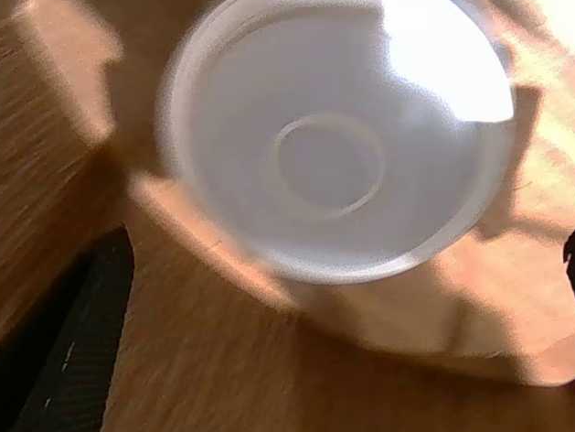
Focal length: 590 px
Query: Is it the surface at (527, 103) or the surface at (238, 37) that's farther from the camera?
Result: The surface at (527, 103)
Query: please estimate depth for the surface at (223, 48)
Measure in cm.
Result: 14.3 cm
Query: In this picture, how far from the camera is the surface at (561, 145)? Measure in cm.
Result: 19.1 cm
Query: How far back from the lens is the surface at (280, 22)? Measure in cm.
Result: 13.9 cm
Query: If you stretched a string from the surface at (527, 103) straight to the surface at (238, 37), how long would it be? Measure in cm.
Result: 9.6 cm
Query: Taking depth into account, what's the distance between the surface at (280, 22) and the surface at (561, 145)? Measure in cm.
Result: 10.5 cm
